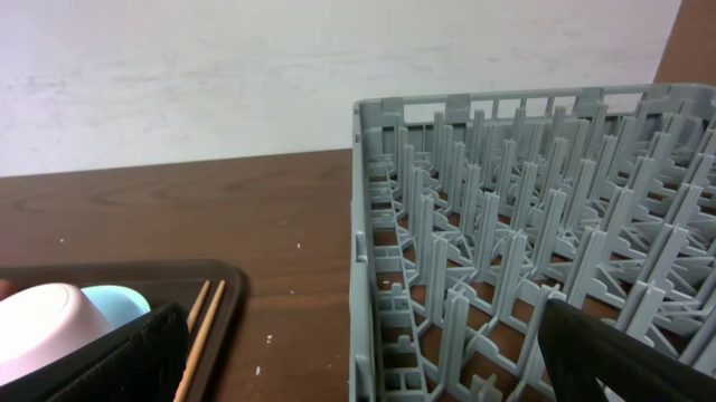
- depth reading for the spot at <291, 225>: 0.44 metres
- depth reading for the spot at <92, 359>: 0.06 metres
- depth reading for the spot at <215, 184>: 0.54 metres
- depth reading for the spot at <462, 340>: 0.23 metres
- depth reading for the spot at <529, 32>: 0.55 metres
- depth reading for the spot at <27, 171>: 0.61 metres
